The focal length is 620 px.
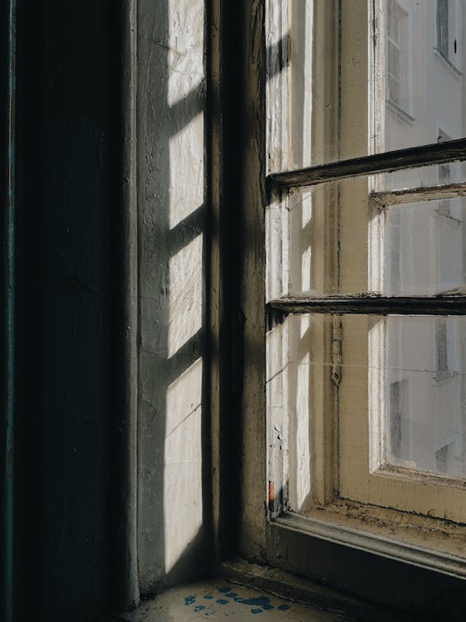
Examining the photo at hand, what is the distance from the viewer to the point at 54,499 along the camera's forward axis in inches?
37.0

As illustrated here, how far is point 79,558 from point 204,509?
0.22 m

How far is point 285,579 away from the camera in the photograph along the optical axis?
99 centimetres

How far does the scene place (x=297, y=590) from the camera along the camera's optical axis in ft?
3.17

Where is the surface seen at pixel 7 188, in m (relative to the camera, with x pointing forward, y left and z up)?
(0.92, 0.33, 0.18)

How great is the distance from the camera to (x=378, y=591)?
897 mm

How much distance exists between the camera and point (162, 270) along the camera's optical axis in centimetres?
101

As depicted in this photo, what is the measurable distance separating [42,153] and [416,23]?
631 mm

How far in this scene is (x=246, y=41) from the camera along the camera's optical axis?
3.50 feet

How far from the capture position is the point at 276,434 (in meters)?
1.05

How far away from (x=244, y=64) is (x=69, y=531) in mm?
821

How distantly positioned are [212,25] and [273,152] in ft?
0.83

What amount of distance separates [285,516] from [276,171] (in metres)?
0.58

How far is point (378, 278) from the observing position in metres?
1.00

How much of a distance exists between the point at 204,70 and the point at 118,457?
0.67 metres

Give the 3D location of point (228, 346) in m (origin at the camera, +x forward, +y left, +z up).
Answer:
(1.07, 0.01, -0.06)

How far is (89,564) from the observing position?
963 millimetres

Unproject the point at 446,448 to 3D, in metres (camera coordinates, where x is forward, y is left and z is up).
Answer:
(0.96, -0.33, -0.21)
